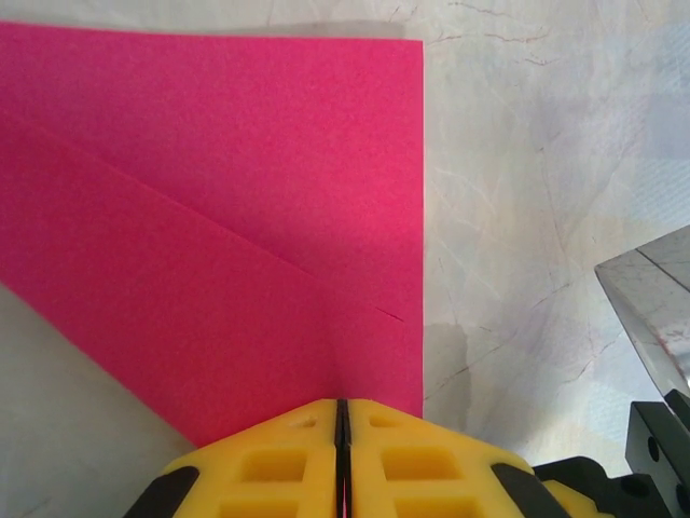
viewer distance to the spot at (289, 295):
0.080m
the spot at (516, 391) depth from viewpoint:
0.149m
the spot at (267, 120) depth value:
0.070m
viewer distance to the spot at (426, 295):
0.106m
viewer distance to the spot at (383, 169):
0.087m
